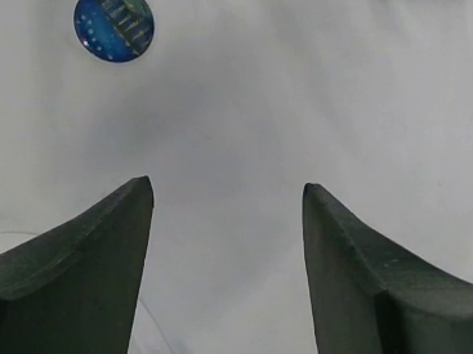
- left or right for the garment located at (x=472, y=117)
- right
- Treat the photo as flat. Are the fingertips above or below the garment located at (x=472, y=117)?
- below
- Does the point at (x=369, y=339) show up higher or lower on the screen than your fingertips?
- lower
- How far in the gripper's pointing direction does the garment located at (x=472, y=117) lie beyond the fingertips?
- 160 mm
